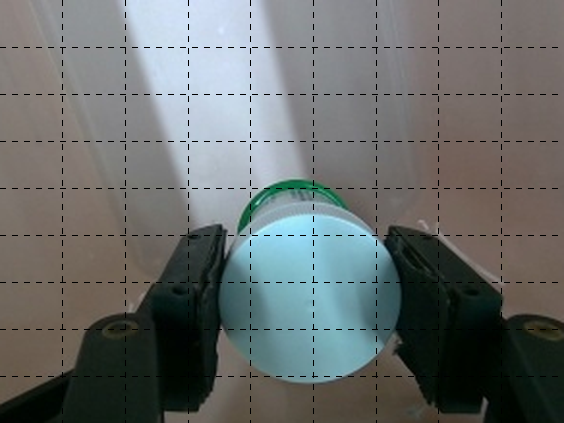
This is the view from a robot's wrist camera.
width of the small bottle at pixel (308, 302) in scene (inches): 1.5
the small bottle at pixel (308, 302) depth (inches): 3.3
